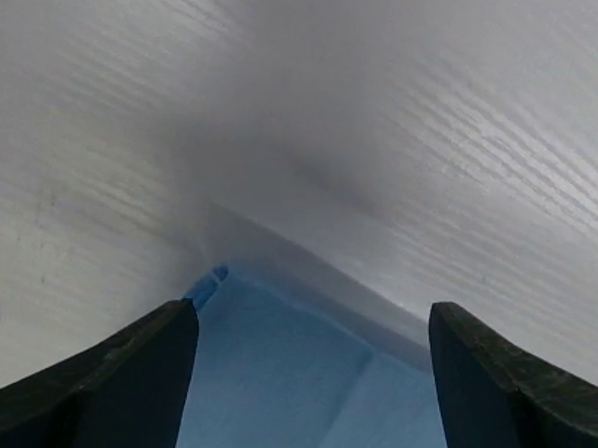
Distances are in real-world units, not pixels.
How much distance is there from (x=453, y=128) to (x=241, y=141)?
0.057 meters

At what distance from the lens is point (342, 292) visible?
0.173m

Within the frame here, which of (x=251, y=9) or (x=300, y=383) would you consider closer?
(x=251, y=9)

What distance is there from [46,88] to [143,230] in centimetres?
4.3

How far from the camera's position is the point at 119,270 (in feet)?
0.553

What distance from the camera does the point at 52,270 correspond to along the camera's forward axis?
168 millimetres

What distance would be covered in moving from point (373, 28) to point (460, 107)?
0.103 feet

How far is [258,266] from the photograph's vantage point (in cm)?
17.0

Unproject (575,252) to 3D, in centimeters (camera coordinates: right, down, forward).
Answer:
(8.4, 0.9, 17.1)

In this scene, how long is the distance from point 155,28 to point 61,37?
0.023 meters

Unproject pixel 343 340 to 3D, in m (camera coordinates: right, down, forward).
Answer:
(0.014, 0.036, 0.179)

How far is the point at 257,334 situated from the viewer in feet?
0.579

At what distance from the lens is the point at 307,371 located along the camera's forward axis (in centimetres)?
18.2

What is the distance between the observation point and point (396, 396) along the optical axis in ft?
0.611

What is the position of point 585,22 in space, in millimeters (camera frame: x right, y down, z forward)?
(74, -52, 147)

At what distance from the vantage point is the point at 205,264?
0.169m

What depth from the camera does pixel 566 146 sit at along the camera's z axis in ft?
0.521

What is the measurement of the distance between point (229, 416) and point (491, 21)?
0.459ft

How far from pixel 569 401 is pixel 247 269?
10.6 centimetres

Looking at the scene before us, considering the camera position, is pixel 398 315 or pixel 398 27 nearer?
pixel 398 27
